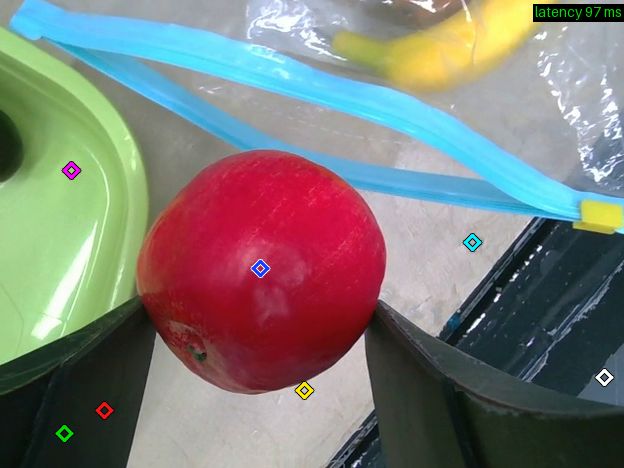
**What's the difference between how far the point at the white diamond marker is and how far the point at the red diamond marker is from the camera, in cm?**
Roughly 24.9 centimeters

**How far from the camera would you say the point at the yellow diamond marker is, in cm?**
Roughly 29.5 centimeters

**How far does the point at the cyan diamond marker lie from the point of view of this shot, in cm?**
Roughly 30.6 centimeters

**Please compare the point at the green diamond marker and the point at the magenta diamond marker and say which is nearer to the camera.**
The point at the green diamond marker

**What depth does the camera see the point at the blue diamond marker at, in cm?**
Roughly 10.8 centimeters

